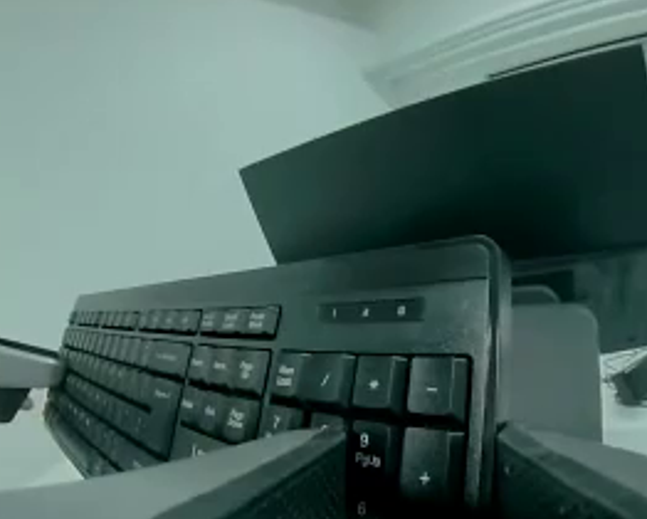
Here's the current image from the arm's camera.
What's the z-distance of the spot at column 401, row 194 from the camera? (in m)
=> 0.467 metres.
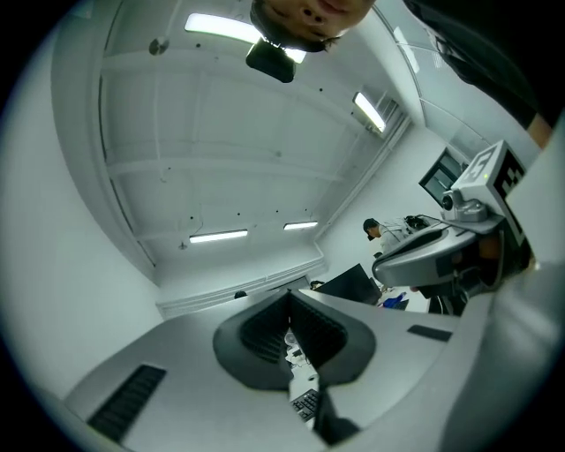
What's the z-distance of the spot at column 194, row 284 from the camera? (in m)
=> 2.747 metres.
